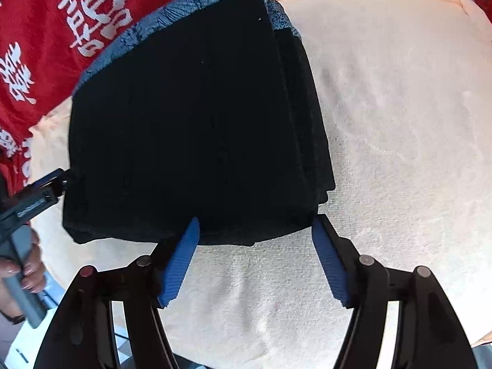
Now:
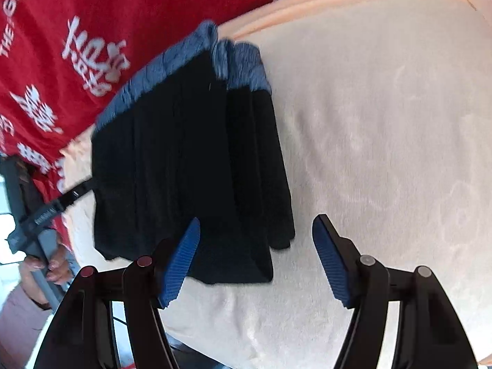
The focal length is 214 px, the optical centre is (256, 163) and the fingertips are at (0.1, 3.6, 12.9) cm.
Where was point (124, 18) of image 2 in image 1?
out of view
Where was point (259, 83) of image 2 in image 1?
[296, 32]
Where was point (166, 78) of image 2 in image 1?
[195, 12]
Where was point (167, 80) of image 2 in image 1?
[197, 15]
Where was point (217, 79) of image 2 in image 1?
[265, 14]
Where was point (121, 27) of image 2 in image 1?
out of view
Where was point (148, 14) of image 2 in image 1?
out of view
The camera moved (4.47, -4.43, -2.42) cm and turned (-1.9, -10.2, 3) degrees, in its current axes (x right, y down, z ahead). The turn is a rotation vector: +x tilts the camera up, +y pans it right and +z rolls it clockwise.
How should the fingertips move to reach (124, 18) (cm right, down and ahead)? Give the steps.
In image 1: out of view, so can't triangulate
Depth ≈ 16.4 cm
Right of the camera ≈ -14.8 cm
Down from the camera ≈ -16.3 cm
Offset = (right, down, depth) − fingertips = (-14.8, -16.3, 16.4) − (0.1, 3.6, 12.9) = (-14.9, -19.9, 3.5) cm
Between the fingers? no
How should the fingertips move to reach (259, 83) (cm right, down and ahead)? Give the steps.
In image 1: (296, 32)
Lens distortion: significant, but it mostly cancels in the depth
With the camera's turn undone = (296, 32) rotated by (1.9, 10.2, -3) degrees = (331, 12)
Shift in x = 331 − 259 = 72 px
Pixels from centre = 331 − 256 = 75 px
Depth = (focal length × move right − pixels from centre × move ahead) / shift = (214 × 4.47 − 75 × (-2.42)) / 72 = (956.58 − (-181.5)) / 72 = 1138.08 / 72 = 15.8 cm
Right of the camera ≈ 0.3 cm
Down from the camera ≈ -6.2 cm
Offset = (right, down, depth) − fingertips = (0.3, -6.2, 15.8) − (0.1, 3.6, 12.9) = (0.2, -9.8, 2.9) cm
Between the fingers? no
